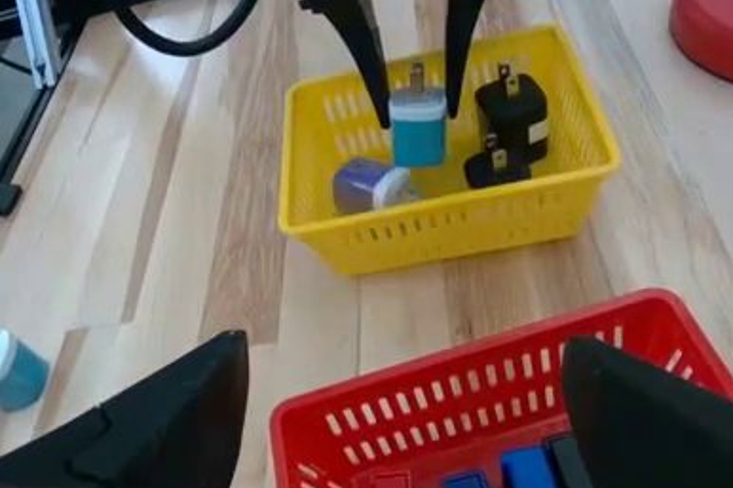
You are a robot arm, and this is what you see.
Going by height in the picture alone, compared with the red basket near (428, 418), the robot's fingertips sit higher.
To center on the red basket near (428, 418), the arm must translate right.
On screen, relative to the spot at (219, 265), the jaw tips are lower.
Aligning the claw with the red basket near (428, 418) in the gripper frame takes 2.0 cm right and 9.0 cm down.
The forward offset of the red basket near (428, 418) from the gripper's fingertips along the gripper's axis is 10.9 cm.
